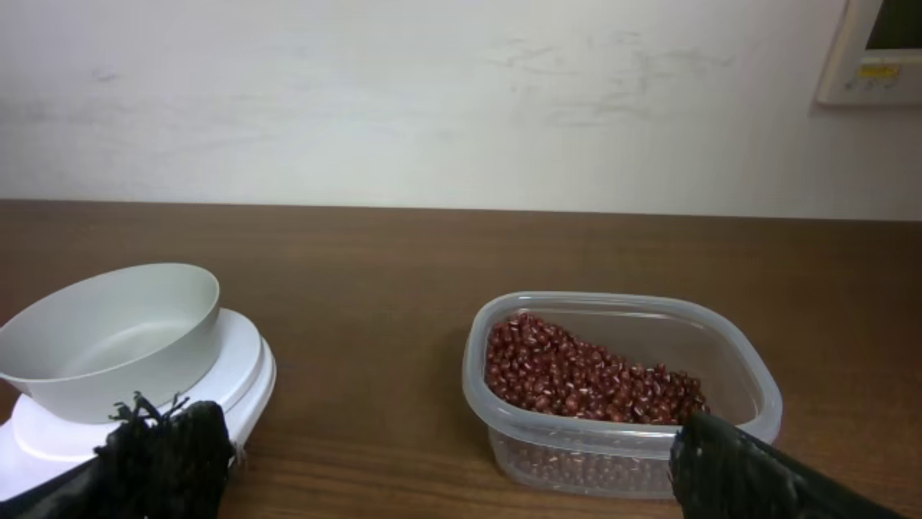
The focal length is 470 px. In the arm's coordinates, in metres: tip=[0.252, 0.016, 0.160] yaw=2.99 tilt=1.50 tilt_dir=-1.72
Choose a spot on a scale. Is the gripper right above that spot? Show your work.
Scale: at (46, 444)
Going straight down, the gripper lands: below the picture
Gap right in the picture ~ -0.240 m
Gap up in the picture ~ 0.112 m
Picture right, in the arm's axes = (cos(yaw), sin(yaw)) = (cos(2.99), sin(2.99)) = (-0.989, 0.151)
Picture up, in the arm's axes = (-sin(yaw), cos(yaw)) = (-0.151, -0.989)
Move = gap right * picture right + gap up * picture up = -0.240 * (-0.989, 0.151) + 0.112 * (-0.151, -0.989) = (0.220, -0.147) m
Goal = tip + move = (0.252, 0.016) + (0.220, -0.147) = (0.472, -0.131) m
Distance to move = sqrt(0.220**2 + (-0.147)**2) = 0.265 m
Lined up (within 0.02 m)? 0.265 >= 0.02, so no
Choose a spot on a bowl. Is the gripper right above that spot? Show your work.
Bowl: at (113, 339)
Going straight down, the gripper lands: below the picture
Gap right in the picture ~ -0.250 m
Gap up in the picture ~ 0.192 m
Picture right, in the arm's axes = (cos(yaw), sin(yaw)) = (cos(2.99), sin(2.99)) = (-0.989, 0.151)
Picture up, in the arm's axes = (-sin(yaw), cos(yaw)) = (-0.151, -0.989)
Move = gap right * picture right + gap up * picture up = -0.250 * (-0.989, 0.151) + 0.192 * (-0.151, -0.989) = (0.218, -0.228) m
Goal = tip + move = (0.252, 0.016) + (0.218, -0.228) = (0.470, -0.212) m
Distance to move = sqrt(0.218**2 + (-0.228)**2) = 0.315 m
Lined up (within 0.02 m)? 0.315 >= 0.02, so no
